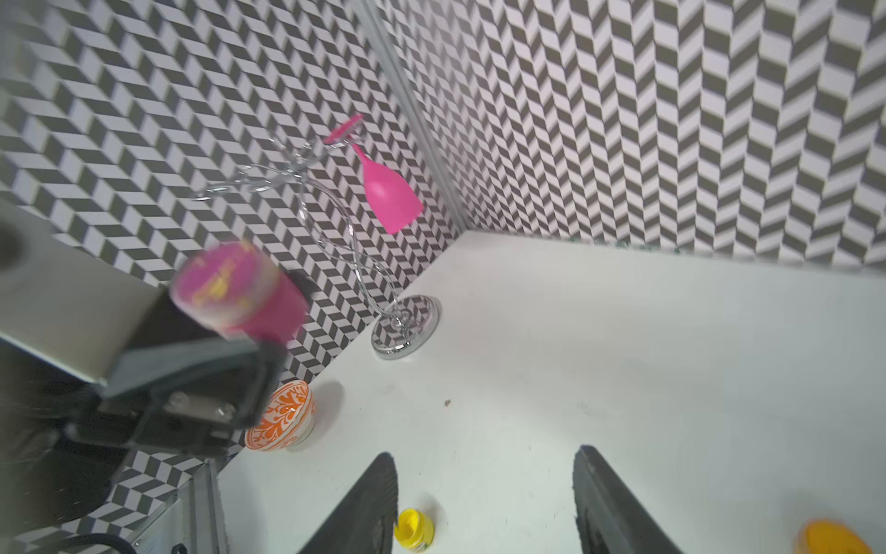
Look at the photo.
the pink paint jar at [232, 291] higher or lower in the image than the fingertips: higher
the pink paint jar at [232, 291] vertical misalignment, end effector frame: up 0.034m
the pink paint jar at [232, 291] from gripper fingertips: 0.111m
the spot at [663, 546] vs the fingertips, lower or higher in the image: lower
